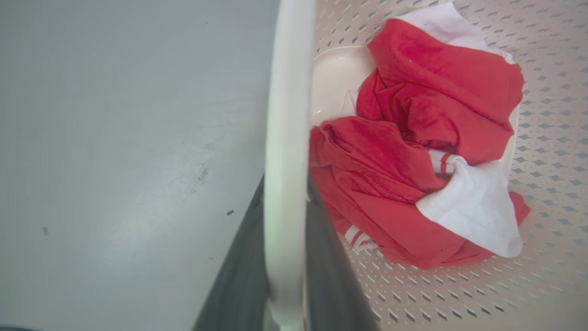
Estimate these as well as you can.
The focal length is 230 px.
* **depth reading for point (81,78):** 0.319 m.
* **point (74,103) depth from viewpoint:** 0.322 m.
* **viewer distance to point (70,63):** 0.316 m.
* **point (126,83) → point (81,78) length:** 0.068 m.
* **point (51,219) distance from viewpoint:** 0.328 m.
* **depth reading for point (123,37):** 0.319 m.
